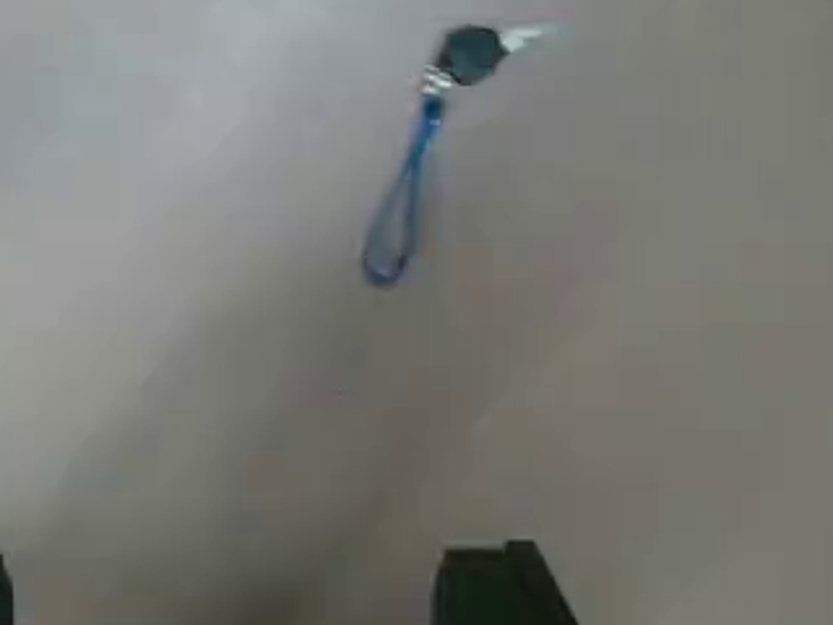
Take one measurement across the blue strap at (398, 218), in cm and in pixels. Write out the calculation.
Physical size ≈ 9.9 cm
Endpoints: (376, 286), (438, 98)
Apparent size = √((438 − 376)² + (286 − 98)²) = 198 px
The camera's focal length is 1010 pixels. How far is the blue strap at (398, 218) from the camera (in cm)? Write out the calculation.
Distance from the camera = focal length × physical size / apparent size = 1010 × 9.9 / 198 = 50.5 cm
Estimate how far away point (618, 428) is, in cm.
52.9
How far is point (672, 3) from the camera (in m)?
0.49
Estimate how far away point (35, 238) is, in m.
0.51
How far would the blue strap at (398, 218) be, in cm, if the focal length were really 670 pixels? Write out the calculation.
Distance from the camera = focal length × physical size / apparent size = 670 × 9.9 / 198 = 33.5 cm
